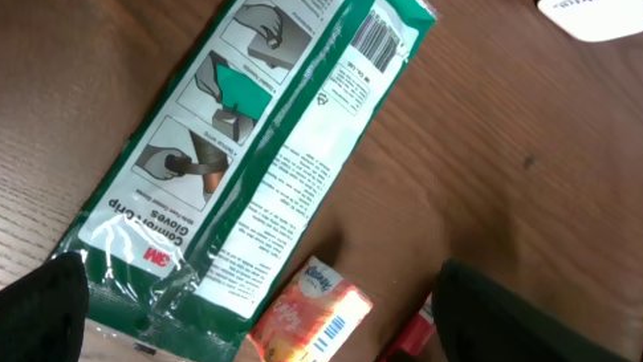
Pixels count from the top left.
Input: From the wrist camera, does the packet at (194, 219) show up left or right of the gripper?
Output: left
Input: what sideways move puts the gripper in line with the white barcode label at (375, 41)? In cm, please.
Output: right: 8.0 centimeters
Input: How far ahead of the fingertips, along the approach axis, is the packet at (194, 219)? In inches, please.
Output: 5.7 inches
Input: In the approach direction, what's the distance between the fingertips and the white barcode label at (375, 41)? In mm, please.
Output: 232 millimeters
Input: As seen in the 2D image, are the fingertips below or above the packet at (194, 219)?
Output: below
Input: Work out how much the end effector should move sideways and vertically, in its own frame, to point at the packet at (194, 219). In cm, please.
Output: left: 4.2 centimeters, down: 9.6 centimeters
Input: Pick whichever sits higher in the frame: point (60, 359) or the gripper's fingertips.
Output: the gripper's fingertips
